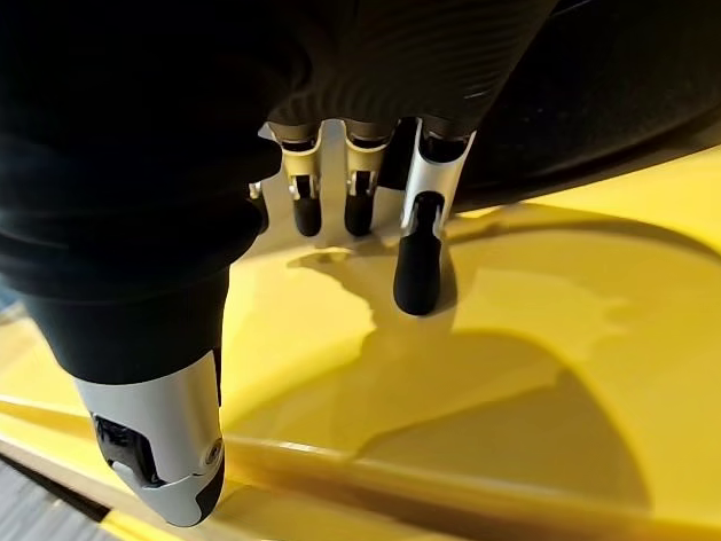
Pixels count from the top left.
Prompt: Say which is more distant from the camera: the spot at pixel (399, 315) or the spot at pixel (641, 440). Answer in a sentence.
Response: Between the spot at pixel (399, 315) and the spot at pixel (641, 440), the object deeper in the scene is the spot at pixel (399, 315).

Prompt: Along the viewing direction, how far away is the spot at pixel (687, 418) (mm)? Roughly is fine. Answer in a sentence.
Response: The spot at pixel (687, 418) lies at roughly 82mm from the camera.

Prompt: Find the distance between the spot at pixel (572, 245) and the camera. I need it in mm. Roughly is fine. Answer in a sentence.
Response: The spot at pixel (572, 245) appears at a camera distance of 121mm.

Prompt: How far off is the spot at pixel (424, 363) from whoever took this picture (mm)? Roughly is fine. Answer in a sentence.
Response: From the lens, the spot at pixel (424, 363) is about 113mm away.

Prompt: Where along the depth axis is the spot at pixel (609, 119), counting from the camera (mm)? Roughly is fine. Answer in a sentence.
Response: The distance between the lens and the spot at pixel (609, 119) is 125mm.

Prompt: At what distance from the camera does the spot at pixel (621, 96) appear (mm)? Roughly is fine. Answer in a sentence.
Response: In this image, the depth of the spot at pixel (621, 96) is roughly 121mm.

